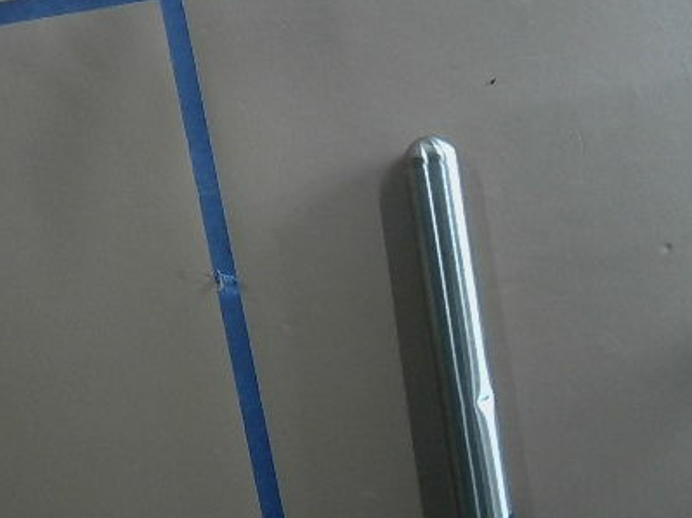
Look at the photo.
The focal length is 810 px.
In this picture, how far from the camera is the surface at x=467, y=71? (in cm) About 36.2 cm.
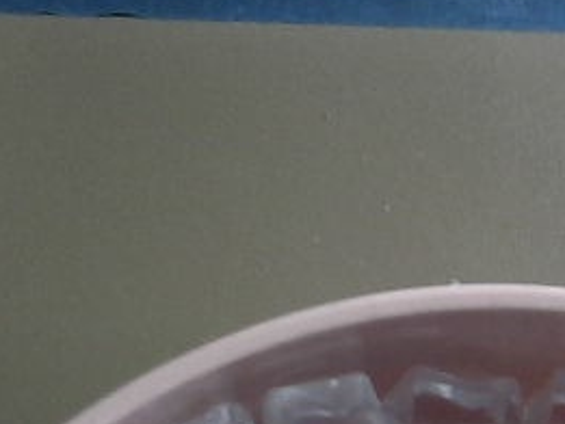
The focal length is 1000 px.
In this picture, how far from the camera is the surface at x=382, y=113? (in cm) About 24.0 cm.
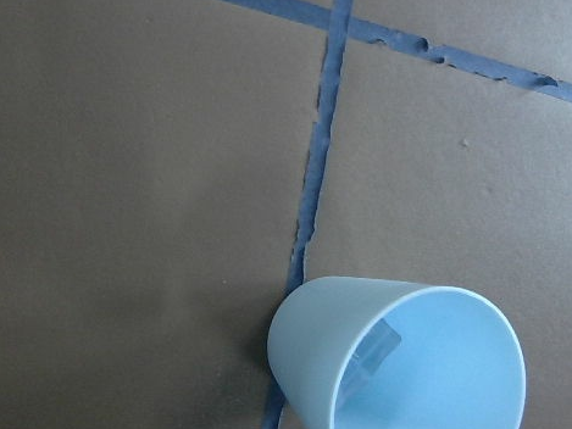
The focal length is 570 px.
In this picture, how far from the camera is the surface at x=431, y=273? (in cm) About 28.1 cm.
